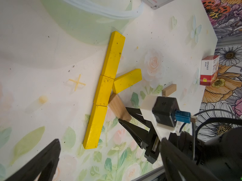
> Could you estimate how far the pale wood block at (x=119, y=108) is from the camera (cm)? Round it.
25 cm
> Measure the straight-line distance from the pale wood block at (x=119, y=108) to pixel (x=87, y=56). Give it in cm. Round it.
13 cm
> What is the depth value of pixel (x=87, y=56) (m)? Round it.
0.19 m
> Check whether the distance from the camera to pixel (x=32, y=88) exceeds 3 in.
yes
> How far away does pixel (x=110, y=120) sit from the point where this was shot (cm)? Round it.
26 cm
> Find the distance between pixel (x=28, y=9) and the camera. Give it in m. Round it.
0.13 m
